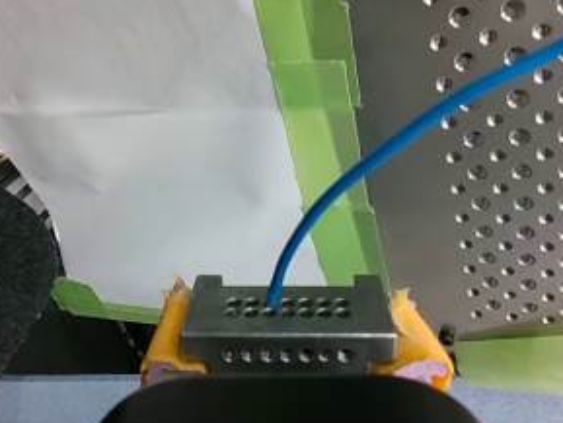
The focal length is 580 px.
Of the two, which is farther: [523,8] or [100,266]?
[100,266]

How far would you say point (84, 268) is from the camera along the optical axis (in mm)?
514

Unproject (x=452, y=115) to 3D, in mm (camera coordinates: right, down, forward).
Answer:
(79, -44, 273)

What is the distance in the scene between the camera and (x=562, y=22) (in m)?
0.23

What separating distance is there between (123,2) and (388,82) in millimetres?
142

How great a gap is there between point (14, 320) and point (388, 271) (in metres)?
0.30

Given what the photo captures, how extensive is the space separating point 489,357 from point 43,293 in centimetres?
35.5

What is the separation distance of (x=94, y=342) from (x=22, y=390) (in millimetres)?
308

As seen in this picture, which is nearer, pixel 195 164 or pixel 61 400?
pixel 195 164

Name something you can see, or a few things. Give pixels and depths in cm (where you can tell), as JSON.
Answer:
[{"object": "table", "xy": [544, 205], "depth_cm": 29.0}, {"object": "white sheet", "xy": [133, 127], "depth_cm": 37.0}, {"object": "cable", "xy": [369, 164]}]

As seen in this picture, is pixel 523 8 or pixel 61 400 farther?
pixel 61 400

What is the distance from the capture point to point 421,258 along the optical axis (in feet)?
1.13

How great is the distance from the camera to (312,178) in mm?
330

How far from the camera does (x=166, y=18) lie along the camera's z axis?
0.979 ft

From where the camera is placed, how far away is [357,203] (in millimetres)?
331

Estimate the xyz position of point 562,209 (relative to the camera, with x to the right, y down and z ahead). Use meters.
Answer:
(0.137, -0.001, 0.289)

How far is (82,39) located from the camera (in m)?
0.34

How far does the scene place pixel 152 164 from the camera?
0.39 meters
